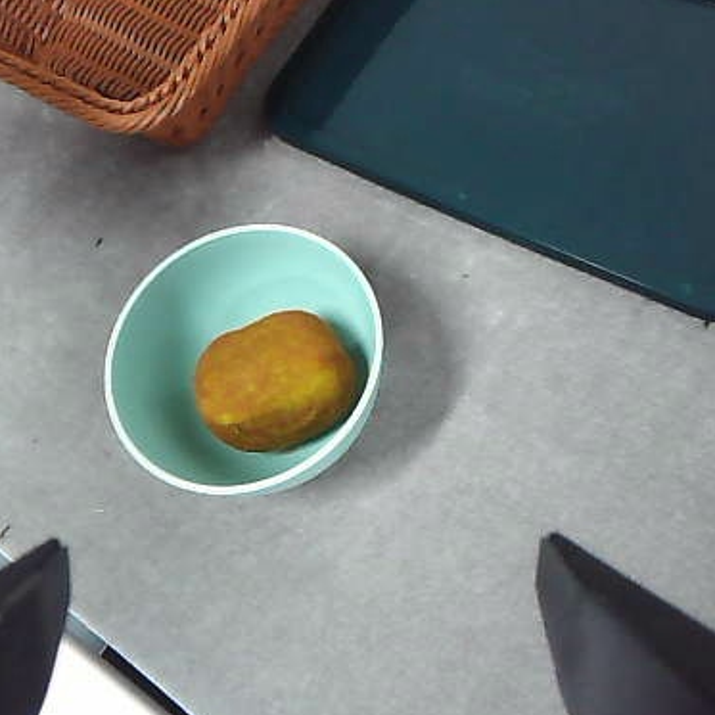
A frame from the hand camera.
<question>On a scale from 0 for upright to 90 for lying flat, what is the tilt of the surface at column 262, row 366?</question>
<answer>roughly 87°</answer>
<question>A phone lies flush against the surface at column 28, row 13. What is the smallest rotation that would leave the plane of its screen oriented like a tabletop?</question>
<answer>roughly 56°</answer>
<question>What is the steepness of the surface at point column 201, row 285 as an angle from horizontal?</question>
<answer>roughly 65°</answer>
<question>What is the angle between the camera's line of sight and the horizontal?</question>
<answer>roughly 65°</answer>
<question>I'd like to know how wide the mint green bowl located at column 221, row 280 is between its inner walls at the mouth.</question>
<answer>roughly 4.4 inches</answer>
